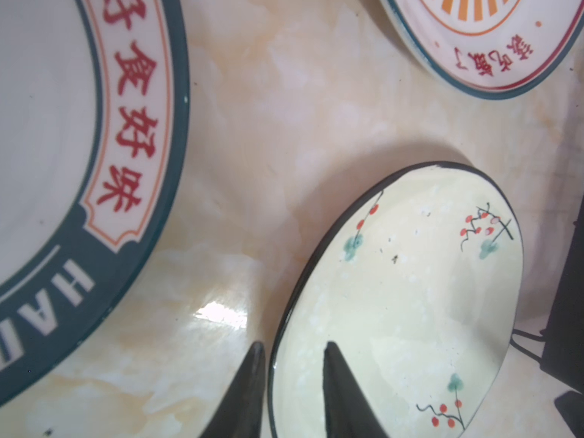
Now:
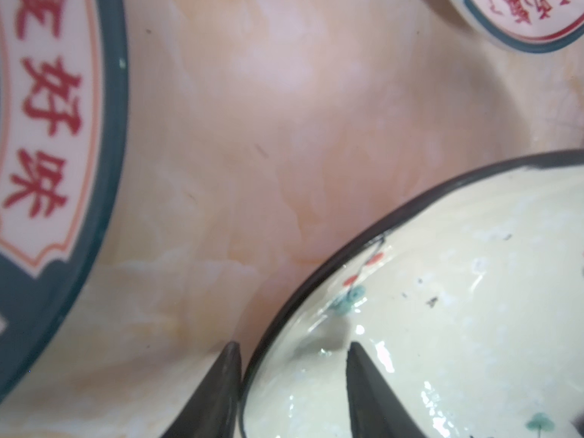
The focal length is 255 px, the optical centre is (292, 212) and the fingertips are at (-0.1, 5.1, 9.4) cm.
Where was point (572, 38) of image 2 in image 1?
[528, 87]
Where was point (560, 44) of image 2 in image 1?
[517, 92]
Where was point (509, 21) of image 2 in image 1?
[472, 74]
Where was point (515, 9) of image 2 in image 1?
[479, 64]
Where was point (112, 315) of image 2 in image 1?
[153, 291]
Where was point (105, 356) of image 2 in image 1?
[146, 322]
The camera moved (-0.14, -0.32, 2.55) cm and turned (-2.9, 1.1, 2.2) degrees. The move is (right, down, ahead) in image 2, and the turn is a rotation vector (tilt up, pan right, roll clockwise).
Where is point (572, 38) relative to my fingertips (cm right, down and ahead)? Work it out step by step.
Same point in image 1: (528, 87)
Lens distortion: small
Without the rotation = (528, 87) rotated by (2.9, -1.1, -2.2) degrees = (520, 64)
Parallax in x = 520 - 572 = -52 px
Pixels from centre = 520 - 292 = 228 px
Depth = (focal length * move right - pixels from centre * move ahead) / parallax = (255 * (-0.14) - 228 * 2.55) / (-52) = (-35.7 - 581.4) / (-52) = -617.1 / (-52) = 11.9 cm
Right of the camera ~ 13.1 cm
Down from the camera ~ -7.6 cm
Offset = (right, down, depth) - fingertips = (13.1, -7.6, 11.9) - (-0.1, 5.1, 9.4) = (13.2, -12.7, 2.5) cm
Between the fingers? no
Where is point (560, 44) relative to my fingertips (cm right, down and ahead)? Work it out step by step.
Same point in image 1: (517, 92)
Lens distortion: small
Without the rotation = (517, 92) rotated by (2.9, -1.1, -2.2) degrees = (509, 69)
Parallax in x = 509 - 560 = -51 px
Pixels from centre = 509 - 292 = 217 px
Depth = (focal length * move right - pixels from centre * move ahead) / parallax = (255 * (-0.14) - 217 * 2.55) / (-51) = (-35.7 - 553.35) / (-51) = -589.05 / (-51) = 11.5 cm
Right of the camera ~ 12.1 cm
Down from the camera ~ -7.1 cm
Offset = (right, down, depth) - fingertips = (12.1, -7.1, 11.5) - (-0.1, 5.1, 9.4) = (12.2, -12.2, 2.1) cm
Between the fingers? no
